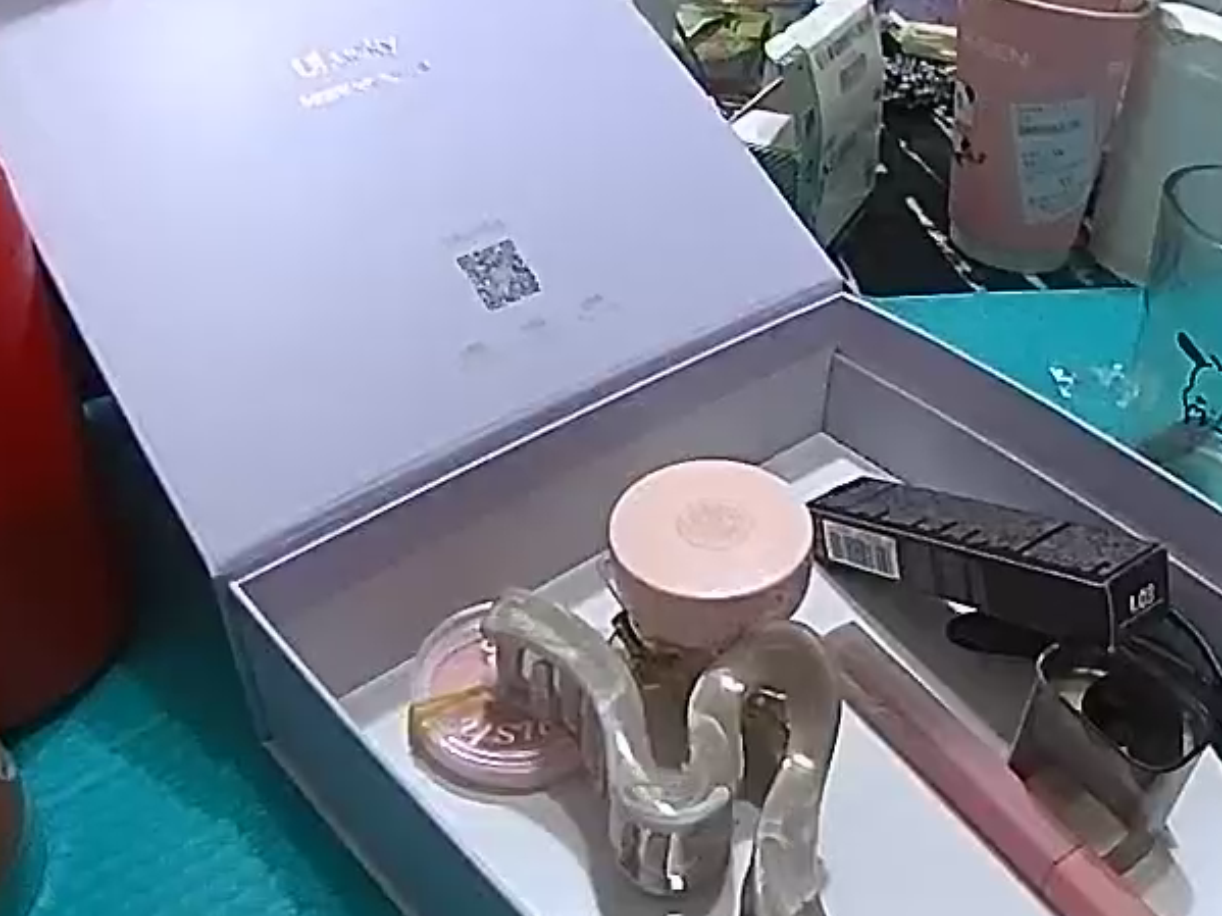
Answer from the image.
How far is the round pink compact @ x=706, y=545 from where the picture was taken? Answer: The round pink compact @ x=706, y=545 appears at a camera distance of 29.9 cm.
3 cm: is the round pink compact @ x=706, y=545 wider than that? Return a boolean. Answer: True
